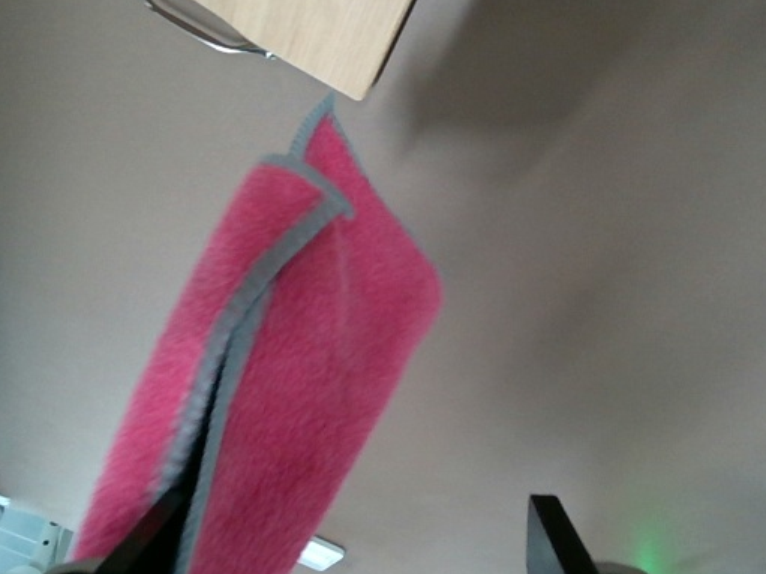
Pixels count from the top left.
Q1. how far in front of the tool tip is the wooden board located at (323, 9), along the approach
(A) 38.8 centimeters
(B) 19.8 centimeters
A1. B

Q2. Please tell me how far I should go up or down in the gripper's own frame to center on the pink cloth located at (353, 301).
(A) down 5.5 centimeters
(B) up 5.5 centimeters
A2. B

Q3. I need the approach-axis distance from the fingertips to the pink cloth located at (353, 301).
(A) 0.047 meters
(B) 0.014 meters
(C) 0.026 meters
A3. C

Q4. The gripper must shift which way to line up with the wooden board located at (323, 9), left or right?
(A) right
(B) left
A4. B

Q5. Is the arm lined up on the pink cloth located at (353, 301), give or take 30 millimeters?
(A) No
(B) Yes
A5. A

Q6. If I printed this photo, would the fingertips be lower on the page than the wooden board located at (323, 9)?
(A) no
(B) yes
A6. B

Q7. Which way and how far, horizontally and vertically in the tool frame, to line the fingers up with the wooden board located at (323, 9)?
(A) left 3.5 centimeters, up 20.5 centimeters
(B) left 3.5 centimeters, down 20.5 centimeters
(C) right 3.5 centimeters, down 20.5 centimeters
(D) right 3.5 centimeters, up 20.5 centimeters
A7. A

